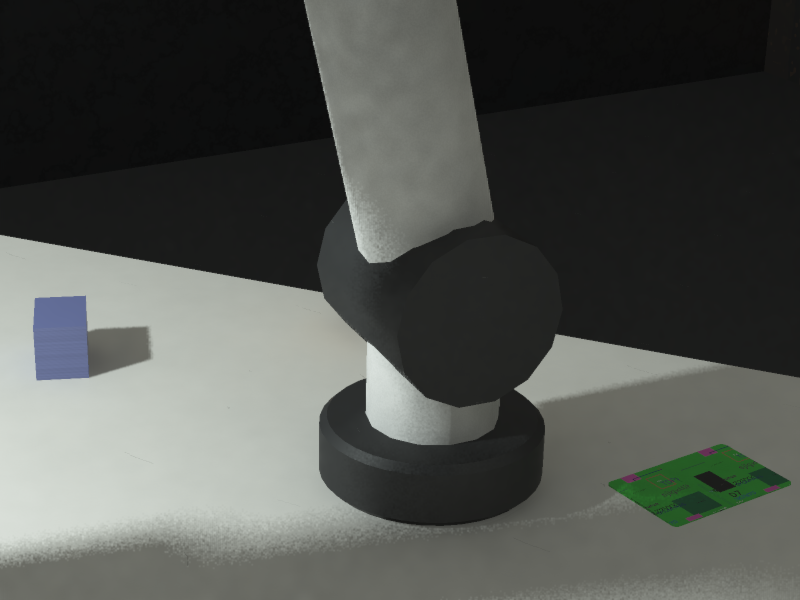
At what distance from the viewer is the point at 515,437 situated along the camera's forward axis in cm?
90.0

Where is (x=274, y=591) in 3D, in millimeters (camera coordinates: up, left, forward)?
(-138, 60, 825)

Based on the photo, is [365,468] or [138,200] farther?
[138,200]

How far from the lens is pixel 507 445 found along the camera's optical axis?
0.89 m

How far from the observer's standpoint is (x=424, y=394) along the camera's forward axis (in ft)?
2.80

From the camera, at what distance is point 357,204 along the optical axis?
2.785 feet

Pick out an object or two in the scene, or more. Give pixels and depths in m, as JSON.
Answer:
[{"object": "card", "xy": [699, 484], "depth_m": 0.929}]

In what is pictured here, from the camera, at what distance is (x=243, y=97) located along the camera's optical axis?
3.82 metres

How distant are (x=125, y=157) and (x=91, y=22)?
1.008 ft

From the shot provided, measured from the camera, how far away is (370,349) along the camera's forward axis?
0.90m

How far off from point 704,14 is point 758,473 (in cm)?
360.7

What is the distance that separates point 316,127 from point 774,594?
3174mm

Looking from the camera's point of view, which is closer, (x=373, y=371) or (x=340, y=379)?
(x=373, y=371)

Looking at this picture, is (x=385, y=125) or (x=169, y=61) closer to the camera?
(x=385, y=125)

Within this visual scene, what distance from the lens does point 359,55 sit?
799mm

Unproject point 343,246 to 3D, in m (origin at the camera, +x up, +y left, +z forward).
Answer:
(0.027, 0.029, 0.890)

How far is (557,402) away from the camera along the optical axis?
3.339 feet

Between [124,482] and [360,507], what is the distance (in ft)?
0.42
